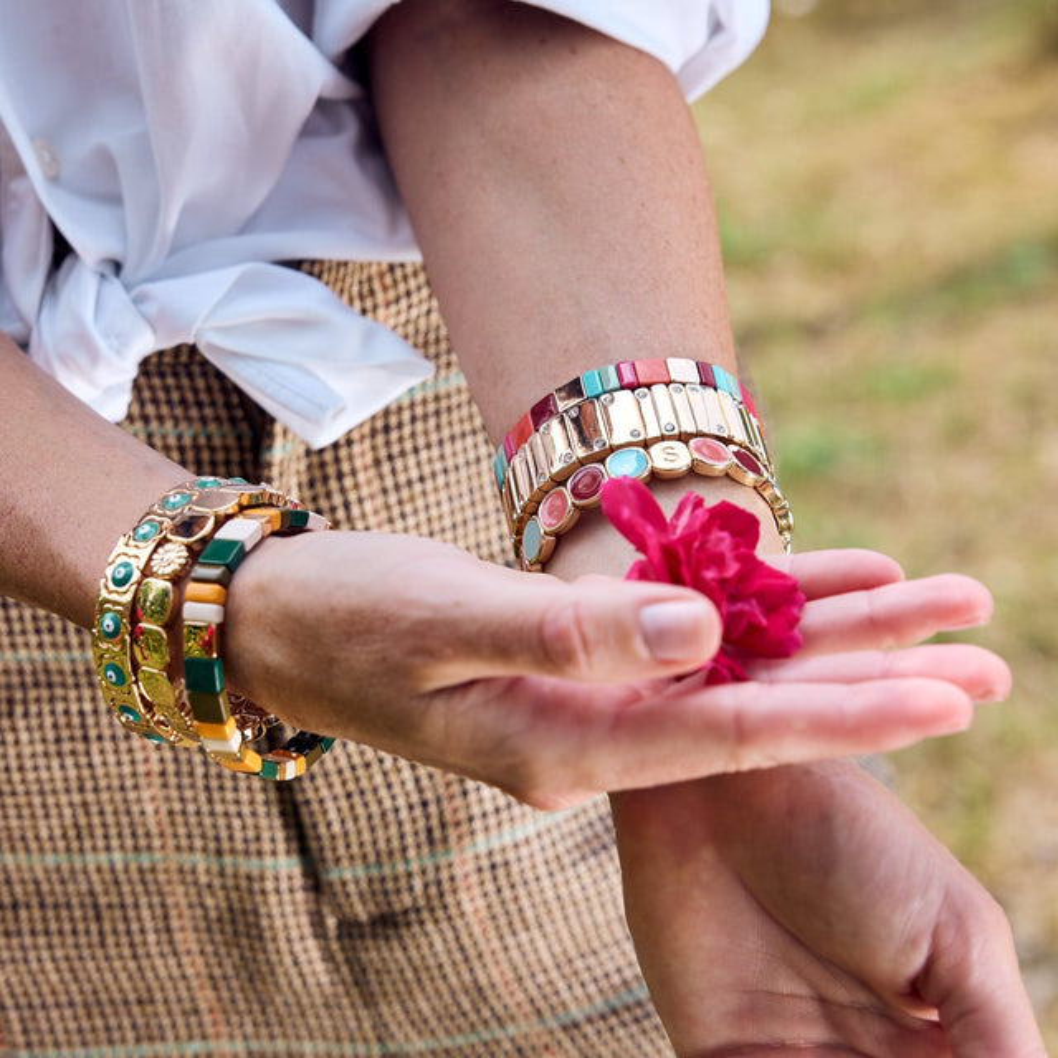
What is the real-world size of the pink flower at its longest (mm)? 57 millimetres
